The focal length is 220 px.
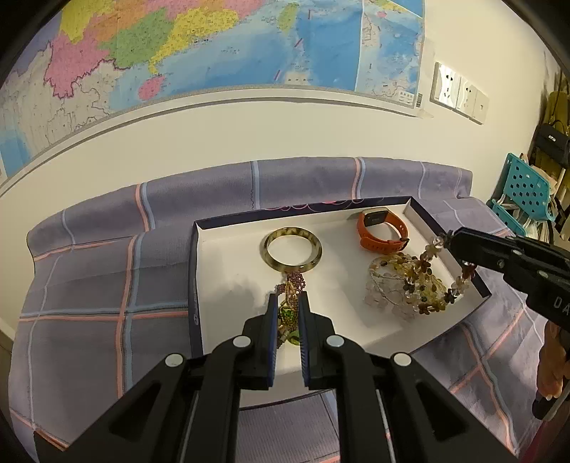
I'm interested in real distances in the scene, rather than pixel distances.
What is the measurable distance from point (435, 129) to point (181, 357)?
20.48 inches

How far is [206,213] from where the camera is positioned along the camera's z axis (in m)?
0.300

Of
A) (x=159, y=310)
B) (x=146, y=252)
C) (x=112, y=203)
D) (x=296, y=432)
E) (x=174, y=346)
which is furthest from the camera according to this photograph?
(x=112, y=203)

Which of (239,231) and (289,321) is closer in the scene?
(289,321)

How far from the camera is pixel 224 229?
0.238m

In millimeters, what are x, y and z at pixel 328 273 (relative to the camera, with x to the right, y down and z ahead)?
(44, 28, 218)

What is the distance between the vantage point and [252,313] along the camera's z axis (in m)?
0.183

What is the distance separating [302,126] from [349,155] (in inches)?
3.92

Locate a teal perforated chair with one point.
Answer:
(520, 199)

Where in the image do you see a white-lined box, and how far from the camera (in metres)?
(232, 256), 0.227 metres

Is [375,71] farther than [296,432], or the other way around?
[375,71]

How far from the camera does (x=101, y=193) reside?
0.245 metres

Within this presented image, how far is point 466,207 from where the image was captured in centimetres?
33.7

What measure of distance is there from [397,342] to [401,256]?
10.2cm

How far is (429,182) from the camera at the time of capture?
38.7 cm

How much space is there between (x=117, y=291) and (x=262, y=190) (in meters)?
0.235

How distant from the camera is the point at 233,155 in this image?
0.285 metres

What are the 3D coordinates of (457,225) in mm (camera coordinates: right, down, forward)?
(299, -36, 294)

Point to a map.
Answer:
(214,53)

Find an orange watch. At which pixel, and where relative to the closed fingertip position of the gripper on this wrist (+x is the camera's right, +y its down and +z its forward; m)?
(381, 232), offset (0.126, -0.053, 0.137)

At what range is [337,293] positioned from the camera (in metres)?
0.202

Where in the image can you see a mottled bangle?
[293, 249]
